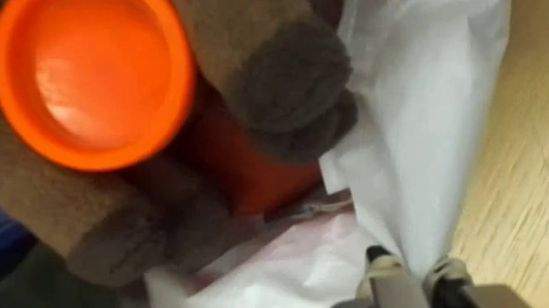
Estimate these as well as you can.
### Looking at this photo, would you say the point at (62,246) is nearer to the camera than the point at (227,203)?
yes

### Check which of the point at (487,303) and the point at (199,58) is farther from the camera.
the point at (199,58)

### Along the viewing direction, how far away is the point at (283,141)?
169mm

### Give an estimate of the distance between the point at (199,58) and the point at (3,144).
56mm

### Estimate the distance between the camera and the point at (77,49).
167mm

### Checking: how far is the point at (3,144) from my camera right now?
168mm

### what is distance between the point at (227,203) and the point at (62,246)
54mm

